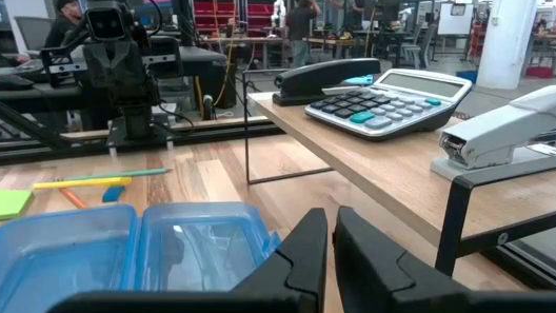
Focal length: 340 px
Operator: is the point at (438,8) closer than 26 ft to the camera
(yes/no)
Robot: Yes
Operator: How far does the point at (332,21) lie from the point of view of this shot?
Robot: 12.3 ft
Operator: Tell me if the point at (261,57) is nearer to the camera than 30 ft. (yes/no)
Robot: Yes
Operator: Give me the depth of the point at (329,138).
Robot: 1.1 ft
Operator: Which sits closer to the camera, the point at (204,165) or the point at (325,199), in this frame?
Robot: The point at (325,199)
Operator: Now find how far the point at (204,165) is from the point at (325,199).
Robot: 0.8 ft
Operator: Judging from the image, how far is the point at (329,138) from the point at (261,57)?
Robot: 11.7 ft
